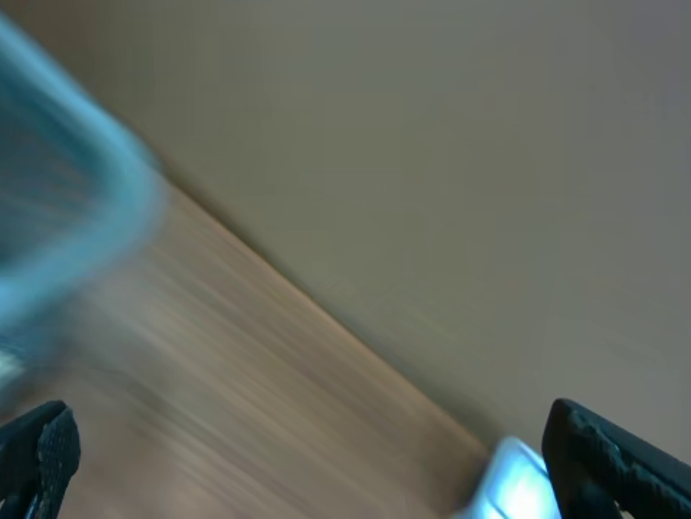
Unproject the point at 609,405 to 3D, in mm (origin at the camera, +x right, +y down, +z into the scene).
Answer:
(302, 168, 555)

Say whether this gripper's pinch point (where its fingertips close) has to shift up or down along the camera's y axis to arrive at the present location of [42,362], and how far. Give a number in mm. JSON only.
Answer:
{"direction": "down", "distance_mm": 69}

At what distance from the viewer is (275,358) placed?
0.579 m

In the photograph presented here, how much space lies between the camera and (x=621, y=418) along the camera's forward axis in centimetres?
55.9

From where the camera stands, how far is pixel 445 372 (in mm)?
642

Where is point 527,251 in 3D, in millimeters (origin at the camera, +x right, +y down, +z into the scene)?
(185, -8, 491)

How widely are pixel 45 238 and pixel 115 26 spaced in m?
0.332

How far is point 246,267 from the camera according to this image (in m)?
0.633

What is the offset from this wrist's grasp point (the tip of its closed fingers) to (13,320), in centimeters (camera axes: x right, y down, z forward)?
(-15.0, -0.5, 11.4)

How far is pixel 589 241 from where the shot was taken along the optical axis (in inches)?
18.04

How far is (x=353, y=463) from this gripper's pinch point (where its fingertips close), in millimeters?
506

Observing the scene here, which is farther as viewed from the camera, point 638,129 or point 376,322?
point 376,322

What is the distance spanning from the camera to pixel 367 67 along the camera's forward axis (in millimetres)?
451

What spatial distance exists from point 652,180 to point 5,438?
0.467 m

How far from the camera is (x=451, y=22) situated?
1.314ft

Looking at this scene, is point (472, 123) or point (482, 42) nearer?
point (482, 42)

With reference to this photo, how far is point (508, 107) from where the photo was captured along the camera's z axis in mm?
421

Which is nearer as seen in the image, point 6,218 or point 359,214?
point 6,218

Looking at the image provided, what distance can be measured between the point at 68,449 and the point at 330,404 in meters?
0.515

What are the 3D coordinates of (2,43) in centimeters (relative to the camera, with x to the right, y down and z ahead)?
(-20.9, -13.1, 26.7)

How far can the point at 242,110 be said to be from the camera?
21.28 inches

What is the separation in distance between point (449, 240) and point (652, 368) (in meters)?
0.246

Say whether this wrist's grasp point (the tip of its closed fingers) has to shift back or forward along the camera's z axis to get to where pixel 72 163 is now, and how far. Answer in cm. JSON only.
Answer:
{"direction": "forward", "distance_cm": 19.8}

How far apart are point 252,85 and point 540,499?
585 mm

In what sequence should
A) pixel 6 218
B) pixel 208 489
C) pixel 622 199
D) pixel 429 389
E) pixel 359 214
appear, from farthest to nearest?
1. pixel 429 389
2. pixel 359 214
3. pixel 208 489
4. pixel 622 199
5. pixel 6 218

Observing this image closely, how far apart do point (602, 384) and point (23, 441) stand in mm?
591

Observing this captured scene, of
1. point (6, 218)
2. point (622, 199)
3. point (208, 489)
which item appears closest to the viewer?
point (6, 218)
